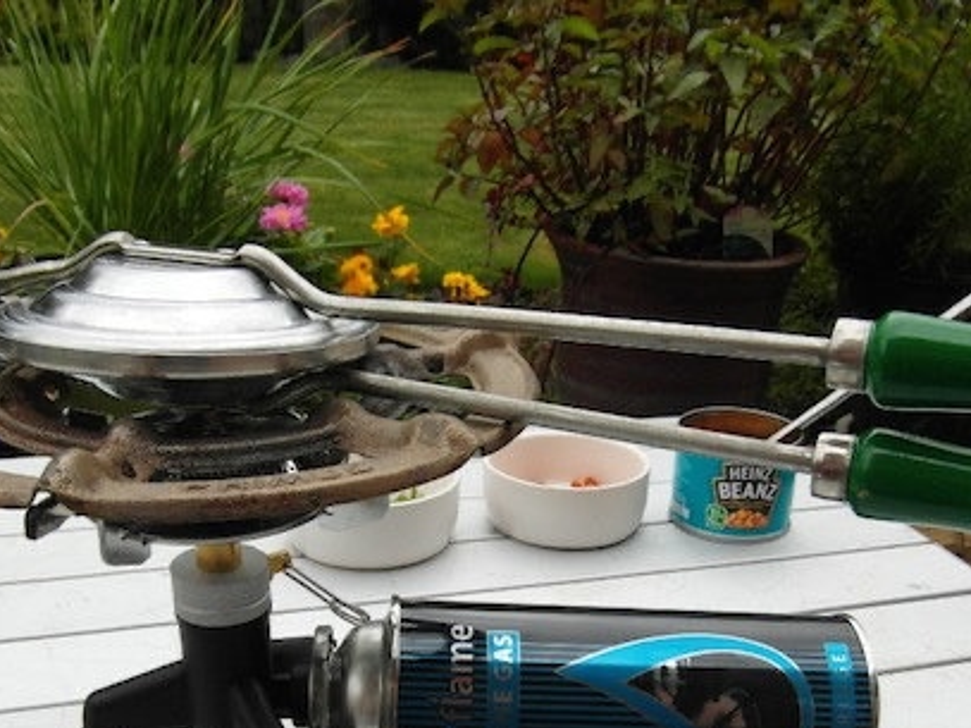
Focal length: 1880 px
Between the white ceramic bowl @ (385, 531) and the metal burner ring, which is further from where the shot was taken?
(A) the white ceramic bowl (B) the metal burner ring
(A) the white ceramic bowl
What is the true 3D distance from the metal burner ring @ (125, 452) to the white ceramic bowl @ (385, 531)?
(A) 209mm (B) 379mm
(B) 379mm
